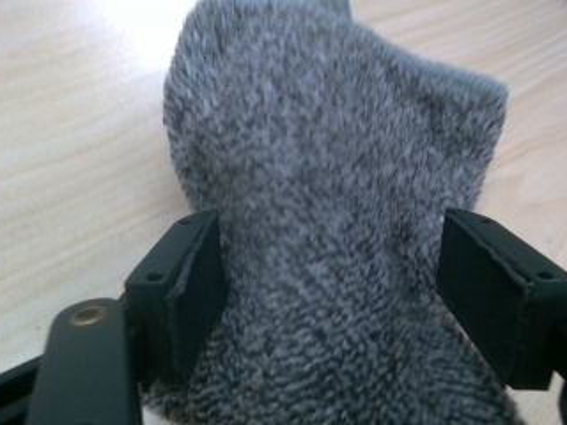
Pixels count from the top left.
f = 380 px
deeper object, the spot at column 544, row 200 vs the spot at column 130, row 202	the spot at column 544, row 200
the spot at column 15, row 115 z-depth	14.9 cm
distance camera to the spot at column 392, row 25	20.9 cm
